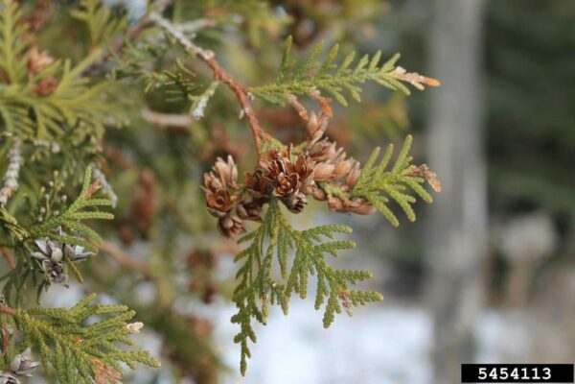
The actual length of the brown seed cone seen at 217,196 is close to 1.1 cm.
Width-wise, the brown stem seen at 217,75 comes in at 0.3 cm.
The real-world width of the green cedar foliage seen at 291,273 is close to 3.2 cm.
The brown stem seen at 217,75 is at a depth of 29.8 cm.
